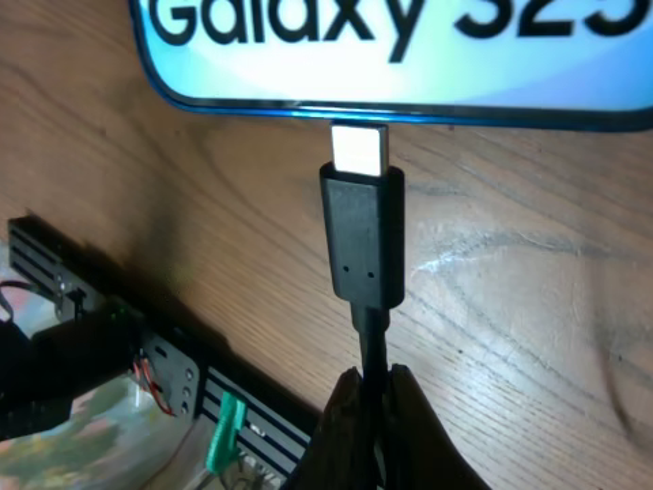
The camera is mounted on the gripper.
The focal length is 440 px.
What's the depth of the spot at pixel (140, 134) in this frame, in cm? 37.1 cm or so.
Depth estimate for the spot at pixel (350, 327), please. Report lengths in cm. It's about 30.3 cm away.
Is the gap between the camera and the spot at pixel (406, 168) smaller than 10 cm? Nope.
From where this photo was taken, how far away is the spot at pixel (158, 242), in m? The camera is 0.392 m from the spot at pixel (158, 242).
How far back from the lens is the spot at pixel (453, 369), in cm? 26.7 cm or so.
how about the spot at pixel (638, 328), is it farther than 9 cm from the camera Yep.
